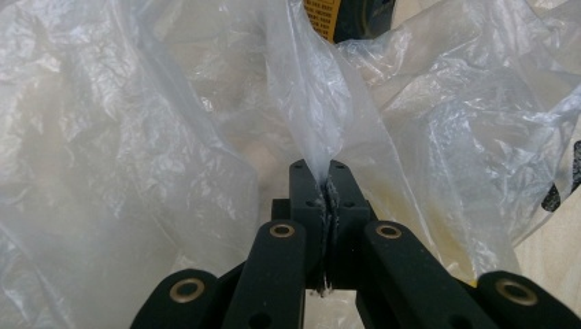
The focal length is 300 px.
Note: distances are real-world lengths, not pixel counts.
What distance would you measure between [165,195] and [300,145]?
9.2 centimetres

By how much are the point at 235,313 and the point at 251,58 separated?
15.6 cm

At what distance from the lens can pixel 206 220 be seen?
163 millimetres

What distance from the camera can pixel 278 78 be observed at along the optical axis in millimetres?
136

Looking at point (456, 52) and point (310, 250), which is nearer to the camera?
point (310, 250)

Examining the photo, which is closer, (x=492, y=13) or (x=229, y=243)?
(x=229, y=243)

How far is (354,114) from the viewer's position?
0.151 meters

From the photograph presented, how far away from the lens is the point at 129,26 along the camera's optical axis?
184 mm

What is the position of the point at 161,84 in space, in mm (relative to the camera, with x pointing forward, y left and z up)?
(178, 78, 48)

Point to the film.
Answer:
(322, 117)

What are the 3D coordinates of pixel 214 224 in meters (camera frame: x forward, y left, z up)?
(0.162, 0.042, -0.032)

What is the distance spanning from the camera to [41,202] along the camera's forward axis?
16.4cm

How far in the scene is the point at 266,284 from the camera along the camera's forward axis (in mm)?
56

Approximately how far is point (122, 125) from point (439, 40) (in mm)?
204

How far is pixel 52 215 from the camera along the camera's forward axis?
0.162m

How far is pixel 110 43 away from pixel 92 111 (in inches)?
1.76

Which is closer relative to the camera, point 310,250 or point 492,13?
point 310,250

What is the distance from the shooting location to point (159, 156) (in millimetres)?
170
